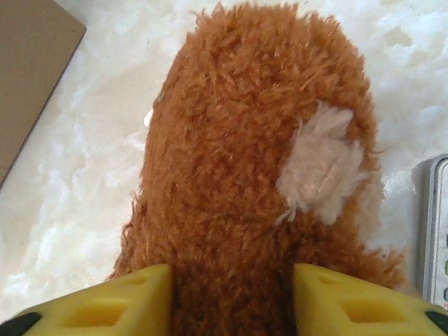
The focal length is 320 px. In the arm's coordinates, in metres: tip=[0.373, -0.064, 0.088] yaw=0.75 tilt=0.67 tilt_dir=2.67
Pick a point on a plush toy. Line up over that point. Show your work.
Plush toy: pixel (255, 165)
Where the gripper would land: (233, 279)
Error right in the image ~ 0.009 m
Error up in the image ~ 0.033 m
Image right, in the arm's axes = (cos(yaw), sin(yaw)) = (cos(0.75), sin(0.75)) = (0.732, 0.682)
Image up, in the arm's axes = (-sin(yaw), cos(yaw)) = (-0.682, 0.732)
Move = error right * image right + error up * image up = 0.009 * (0.732, 0.682) + 0.033 * (-0.682, 0.732) = (-0.016, 0.030) m
New position = tip + move = (0.373, -0.064) + (-0.016, 0.030) = (0.357, -0.034) m
Distance to move = sqrt((-0.016)**2 + 0.030**2) = 0.034 m
Already lined up (within 0.02 m)? 0.034 >= 0.02, so no
